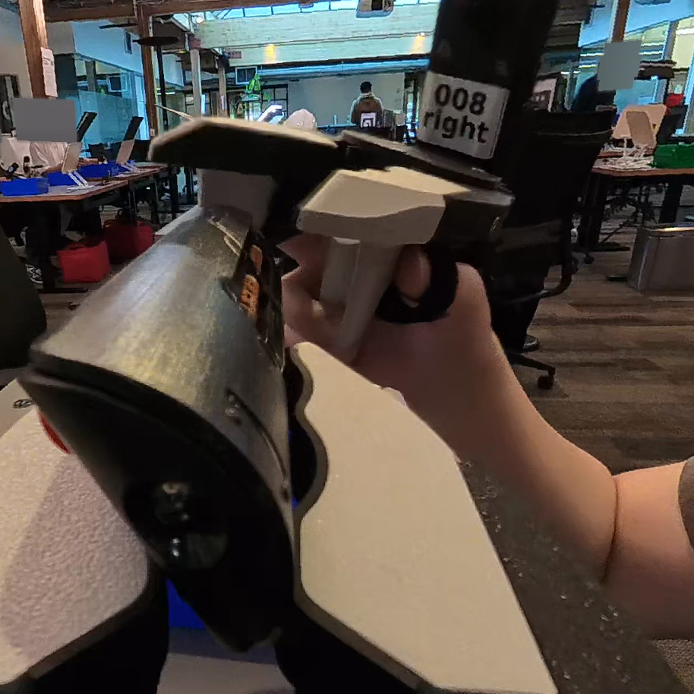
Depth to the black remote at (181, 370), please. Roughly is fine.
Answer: 68 mm
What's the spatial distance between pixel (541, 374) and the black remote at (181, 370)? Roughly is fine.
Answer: 2975 mm
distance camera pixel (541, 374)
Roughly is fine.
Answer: 2919 mm
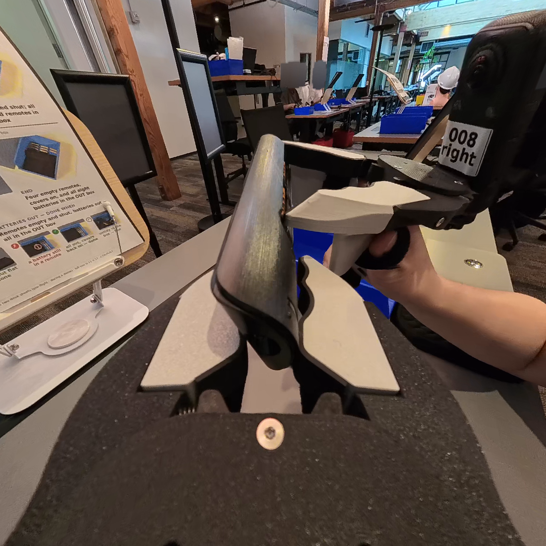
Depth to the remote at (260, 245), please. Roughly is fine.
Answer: 76 mm
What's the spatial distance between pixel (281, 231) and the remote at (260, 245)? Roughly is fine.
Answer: 22 mm
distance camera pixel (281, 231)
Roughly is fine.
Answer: 95 mm
